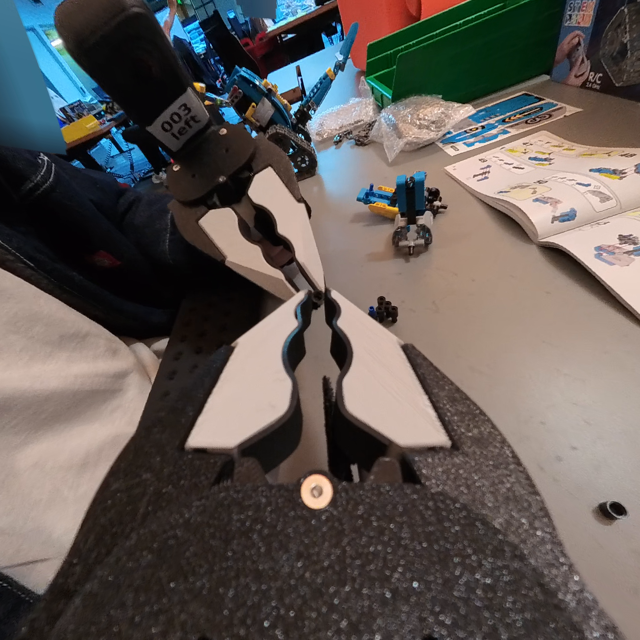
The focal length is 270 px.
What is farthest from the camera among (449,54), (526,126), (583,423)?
(449,54)

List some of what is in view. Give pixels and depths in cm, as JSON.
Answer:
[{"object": "green bin", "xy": [467, 62], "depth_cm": 43.0}, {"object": "blue-yellow sub-assembly", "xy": [405, 207], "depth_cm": 25.9}]

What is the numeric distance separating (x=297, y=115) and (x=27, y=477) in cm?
56.3

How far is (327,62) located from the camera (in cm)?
115.1

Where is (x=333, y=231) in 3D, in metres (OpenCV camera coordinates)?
(0.018, -0.116, 0.352)

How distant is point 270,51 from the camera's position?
2414 mm

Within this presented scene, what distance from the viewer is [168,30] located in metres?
3.00

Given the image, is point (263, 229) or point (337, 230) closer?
point (263, 229)

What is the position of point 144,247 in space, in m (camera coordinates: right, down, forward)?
(-0.221, -0.091, 0.337)

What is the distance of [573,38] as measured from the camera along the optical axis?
14.76 inches

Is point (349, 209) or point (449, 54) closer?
point (349, 209)

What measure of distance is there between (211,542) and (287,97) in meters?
1.34

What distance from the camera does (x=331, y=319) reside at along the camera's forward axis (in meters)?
0.12

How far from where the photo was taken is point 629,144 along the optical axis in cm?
28.8

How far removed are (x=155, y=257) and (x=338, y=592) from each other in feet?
1.24

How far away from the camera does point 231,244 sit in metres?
0.18

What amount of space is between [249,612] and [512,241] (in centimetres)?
31.1

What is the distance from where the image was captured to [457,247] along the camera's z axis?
27.0 cm
